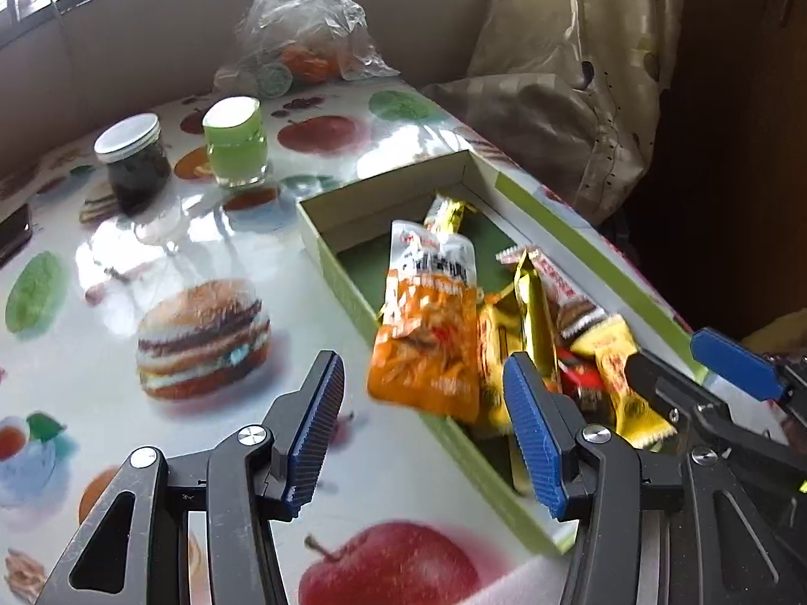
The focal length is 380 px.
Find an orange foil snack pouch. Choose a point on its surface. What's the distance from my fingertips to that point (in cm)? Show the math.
Where the fingertips would meet: at (419, 363), depth ≈ 13.1 cm
Orange foil snack pouch: at (424, 358), depth ≈ 16.9 cm
Forward = object depth - fingertip depth = 16.9 - 13.1 = 3.8 cm
Right of the fingertips ≈ 0.2 cm
Down from the fingertips ≈ 0.8 cm
Straight-line distance = sqrt(forward^2 + right^2 + down^2) = sqrt(3.8^2 + 0.2^2 + 0.8^2) = 3.9 cm
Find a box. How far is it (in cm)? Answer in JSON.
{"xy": [345, 223], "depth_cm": 27.2}
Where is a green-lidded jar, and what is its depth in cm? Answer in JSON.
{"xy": [234, 122], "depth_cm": 26.7}
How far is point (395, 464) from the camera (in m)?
0.170
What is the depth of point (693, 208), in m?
0.740
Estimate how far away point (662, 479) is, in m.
0.061
